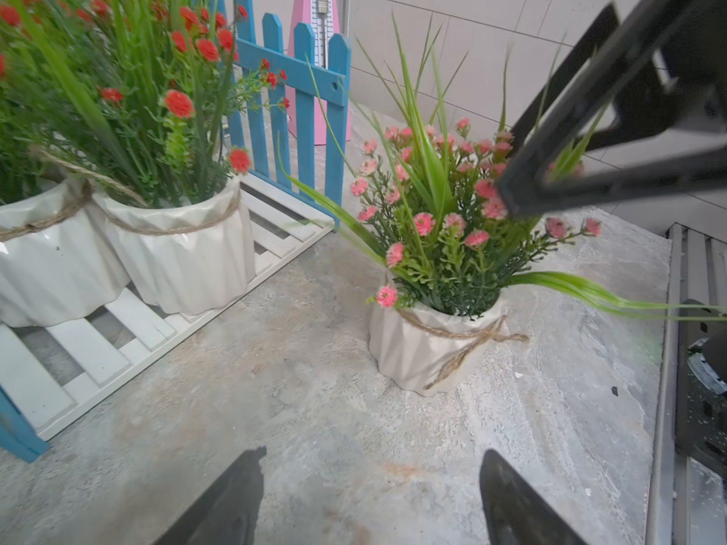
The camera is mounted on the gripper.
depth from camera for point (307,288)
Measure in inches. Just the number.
11.1
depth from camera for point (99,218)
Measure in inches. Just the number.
8.3
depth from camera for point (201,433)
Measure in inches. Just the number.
7.6
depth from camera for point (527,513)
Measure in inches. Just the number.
2.4
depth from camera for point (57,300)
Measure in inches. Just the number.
8.0
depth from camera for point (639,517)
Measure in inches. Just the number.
7.3
